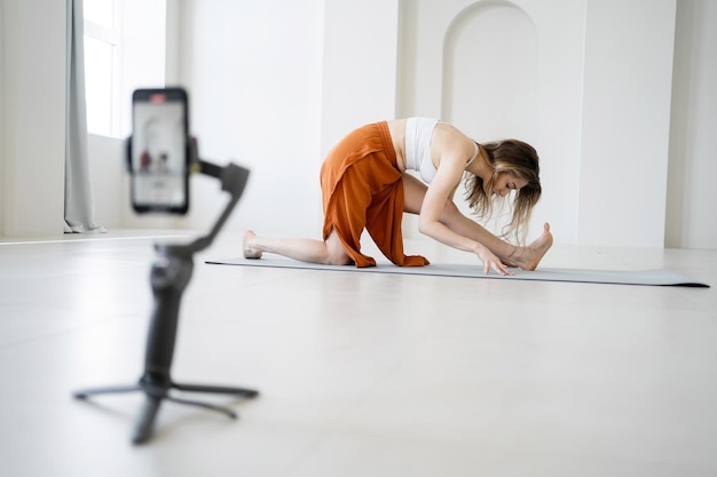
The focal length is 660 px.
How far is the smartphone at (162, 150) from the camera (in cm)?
57.2
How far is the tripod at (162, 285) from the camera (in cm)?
63.0
